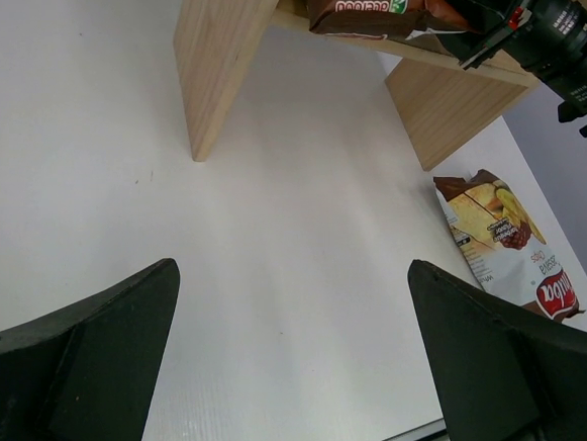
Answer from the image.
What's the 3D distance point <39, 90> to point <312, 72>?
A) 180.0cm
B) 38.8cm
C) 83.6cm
B
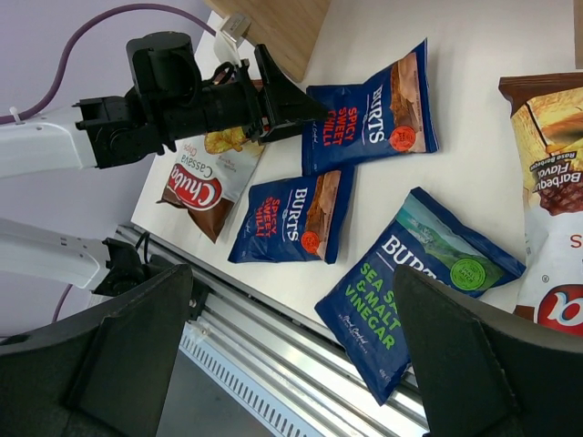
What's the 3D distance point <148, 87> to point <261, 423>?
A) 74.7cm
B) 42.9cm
B
